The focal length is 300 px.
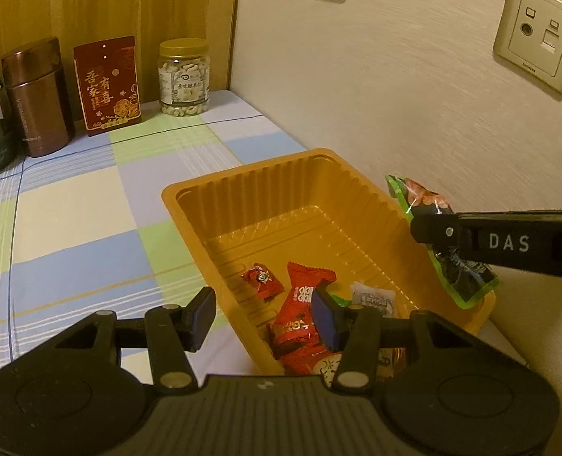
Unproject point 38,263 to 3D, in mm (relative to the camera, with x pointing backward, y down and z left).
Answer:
(-257, 42, 269)

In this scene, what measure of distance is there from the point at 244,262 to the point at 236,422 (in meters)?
0.26

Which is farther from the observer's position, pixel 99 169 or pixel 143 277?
pixel 99 169

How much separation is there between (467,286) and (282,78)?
1.482 ft

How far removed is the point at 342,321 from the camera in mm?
99

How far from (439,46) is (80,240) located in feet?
1.47

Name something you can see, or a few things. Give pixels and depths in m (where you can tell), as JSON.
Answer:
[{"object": "larger red packet", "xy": [301, 320], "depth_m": 0.236}, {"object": "white sachet", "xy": [372, 300]}, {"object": "orange plastic tray", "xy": [249, 170], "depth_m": 0.310}, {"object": "brown canister", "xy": [36, 98], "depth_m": 0.327}, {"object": "small red candy", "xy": [263, 281], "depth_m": 0.275}, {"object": "red box", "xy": [107, 81], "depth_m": 0.396}]

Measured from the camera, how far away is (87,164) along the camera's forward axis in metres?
0.39

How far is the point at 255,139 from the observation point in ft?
1.60

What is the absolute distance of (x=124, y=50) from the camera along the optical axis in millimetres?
378

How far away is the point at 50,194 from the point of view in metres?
0.33

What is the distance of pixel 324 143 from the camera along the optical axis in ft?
1.49

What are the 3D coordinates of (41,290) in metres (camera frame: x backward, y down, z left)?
(-0.235, 0.067, 0.245)

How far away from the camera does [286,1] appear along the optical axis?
398 millimetres

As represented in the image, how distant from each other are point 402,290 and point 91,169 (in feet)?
1.46

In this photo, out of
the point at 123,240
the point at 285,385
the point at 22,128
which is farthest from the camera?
the point at 22,128

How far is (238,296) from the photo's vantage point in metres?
0.27

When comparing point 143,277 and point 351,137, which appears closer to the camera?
point 143,277
